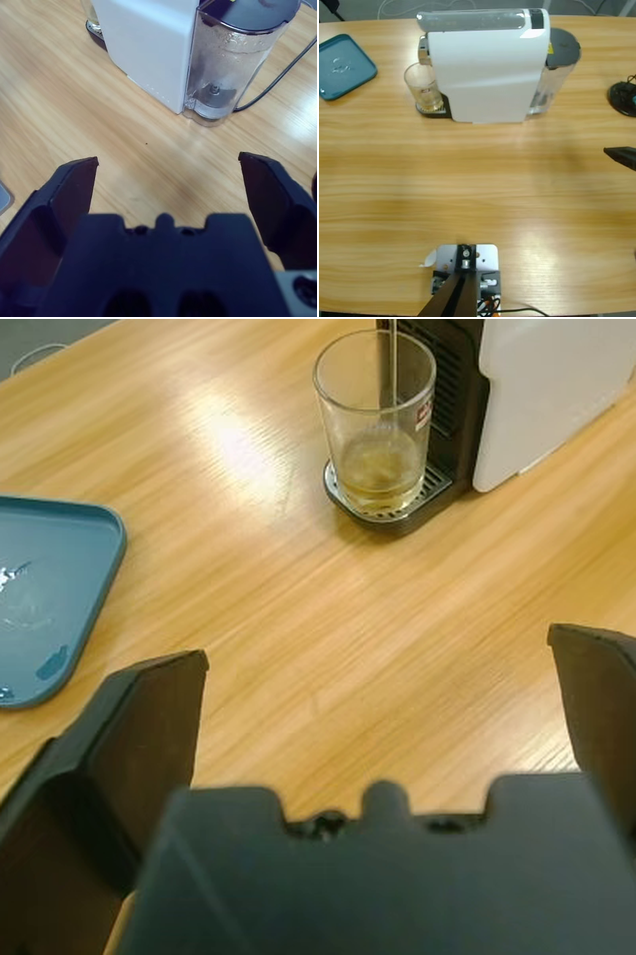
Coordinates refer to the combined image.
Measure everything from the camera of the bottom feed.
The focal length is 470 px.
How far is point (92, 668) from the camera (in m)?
0.329
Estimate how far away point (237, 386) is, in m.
0.433
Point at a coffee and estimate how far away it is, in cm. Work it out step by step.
Pixel: (378, 475)
Opposite edges: (338, 472), (422, 464)
Apparent span = sqrt((422 - 338)**2 + (472 - 464)**2) = 84 px
True span ~ 5.7 cm
Depth = focal length * true span / apparent span = 470 * 5.7 / 84 = 31.9 cm
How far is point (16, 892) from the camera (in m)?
0.064
